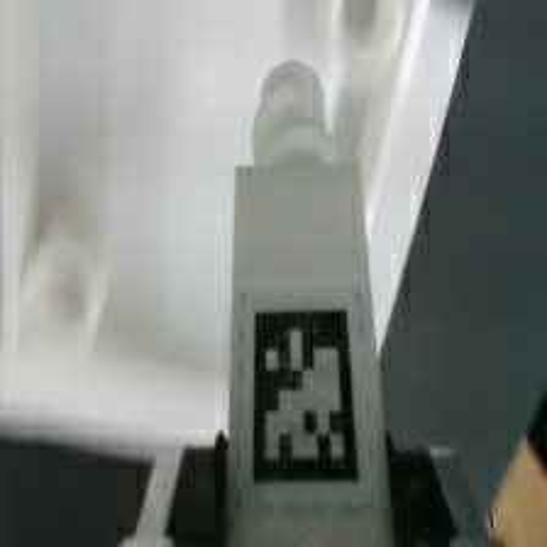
From where the picture was taken, the surface at column 89, row 47 is about 18.1cm away.
The z-distance from the camera to the surface at column 79, row 372 is 23.1cm.
The camera sees the surface at column 416, row 257 at a depth of 24.3cm.
Along the optical axis, the surface at column 482, row 382 lies beyond the surface at column 23, row 338 by 6.6cm.
The surface at column 15, row 120 lies at roughly 18.4cm from the camera.
